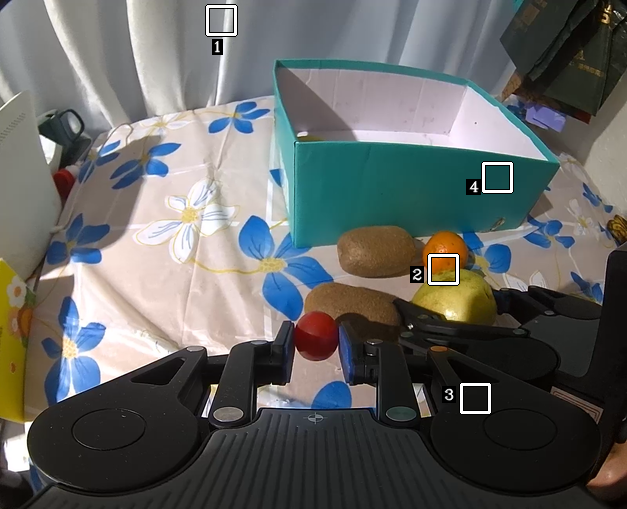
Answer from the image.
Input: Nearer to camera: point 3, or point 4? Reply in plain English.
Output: The closer one is point 3.
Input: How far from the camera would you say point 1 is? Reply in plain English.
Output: Close to 304 millimeters.
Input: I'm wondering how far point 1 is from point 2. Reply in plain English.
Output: It comes to 435 millimeters.
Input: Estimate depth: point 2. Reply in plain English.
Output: Approximately 232 millimeters.
